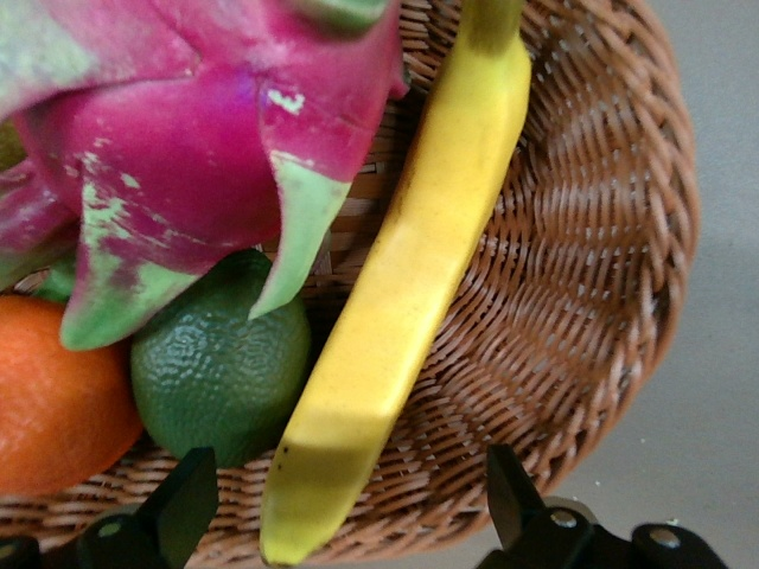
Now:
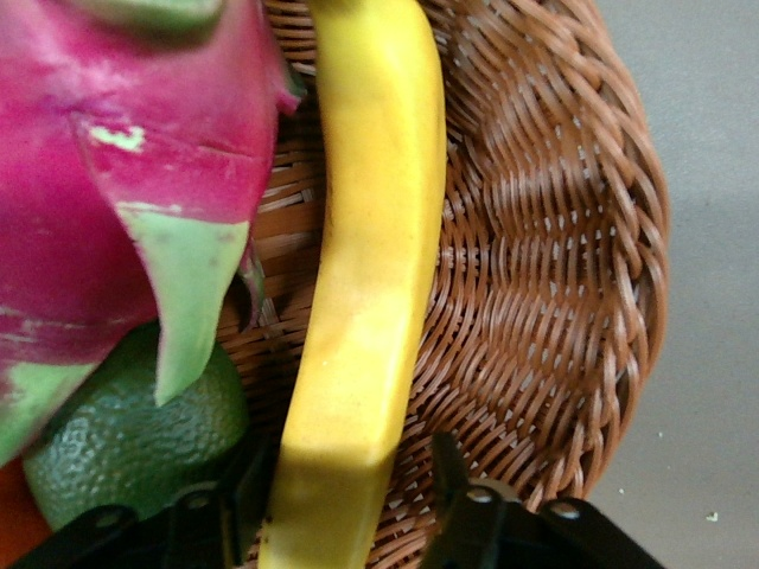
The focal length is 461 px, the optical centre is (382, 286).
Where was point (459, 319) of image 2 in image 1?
[489, 303]
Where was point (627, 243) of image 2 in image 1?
[656, 261]
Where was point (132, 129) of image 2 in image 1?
[297, 96]
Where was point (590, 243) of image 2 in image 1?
[622, 255]
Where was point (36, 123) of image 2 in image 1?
[232, 80]
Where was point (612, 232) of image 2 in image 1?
[644, 250]
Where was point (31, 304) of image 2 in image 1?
[177, 216]
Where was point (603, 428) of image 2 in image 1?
[601, 412]
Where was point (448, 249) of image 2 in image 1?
[493, 239]
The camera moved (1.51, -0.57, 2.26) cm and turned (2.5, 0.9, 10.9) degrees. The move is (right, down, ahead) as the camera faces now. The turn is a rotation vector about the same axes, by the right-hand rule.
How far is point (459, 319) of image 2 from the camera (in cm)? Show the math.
Match in image 1: (489, 303)
Lens distortion: small
With the camera's turn undone = (489, 303) rotated by (-2.5, -0.9, -10.9) degrees = (485, 303)
Parallax in x = 485 - 459 = 26 px
Pixels from centre = 485 - 382 = 103 px
Depth = (focal length * move right - pixels from centre * move ahead) / parallax = (461 * 1.51 - 103 * 2.26) / 26 = (696.11 - 232.78) / 26 = 463.33 / 26 = 17.8 cm
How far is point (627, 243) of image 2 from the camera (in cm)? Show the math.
Match in image 1: (656, 261)
Lens distortion: small
With the camera's turn undone = (656, 261) rotated by (-2.5, -0.9, -10.9) degrees = (638, 231)
Parallax in y = 231 - 243 = -12 px
Pixels from centre = 231 - 286 = -55 px
Depth = (focal length * move down - pixels from centre * move ahead) / parallax = (461 * (-0.57) - (-55) * 2.26) / (-12) = (-262.77 - (-124.3)) / (-12) = -138.47 / (-12) = 11.5 cm
